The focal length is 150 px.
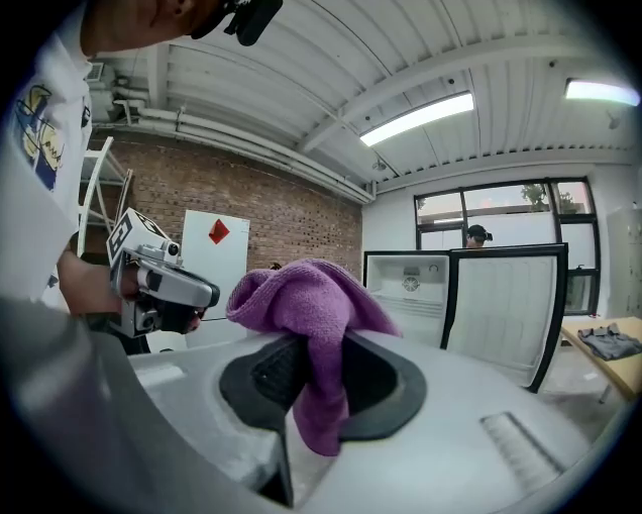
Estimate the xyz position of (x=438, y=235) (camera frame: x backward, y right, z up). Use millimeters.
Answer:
(-2250, 2059, 366)

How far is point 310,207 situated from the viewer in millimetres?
2286

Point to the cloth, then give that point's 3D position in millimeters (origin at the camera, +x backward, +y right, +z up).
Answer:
(312, 312), at (-82, -5, -31)

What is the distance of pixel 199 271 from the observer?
927 mm

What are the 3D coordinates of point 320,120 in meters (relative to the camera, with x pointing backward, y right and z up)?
(-1.410, -0.017, 1.582)

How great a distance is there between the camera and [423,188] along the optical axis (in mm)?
2296

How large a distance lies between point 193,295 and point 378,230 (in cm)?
313.3

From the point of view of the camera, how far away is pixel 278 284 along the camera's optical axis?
0.094m

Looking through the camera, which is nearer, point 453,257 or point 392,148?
point 453,257

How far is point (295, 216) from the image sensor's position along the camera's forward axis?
2118 millimetres

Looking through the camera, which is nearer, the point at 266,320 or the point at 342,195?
the point at 266,320

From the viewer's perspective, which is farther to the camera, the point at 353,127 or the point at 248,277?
the point at 353,127

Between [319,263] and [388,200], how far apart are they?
319.1 centimetres

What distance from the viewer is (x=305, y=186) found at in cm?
220.7

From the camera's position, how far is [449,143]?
1367mm

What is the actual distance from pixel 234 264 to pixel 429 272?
1.301 metres

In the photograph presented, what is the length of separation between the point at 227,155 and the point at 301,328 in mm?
2155

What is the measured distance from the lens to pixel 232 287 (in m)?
1.098
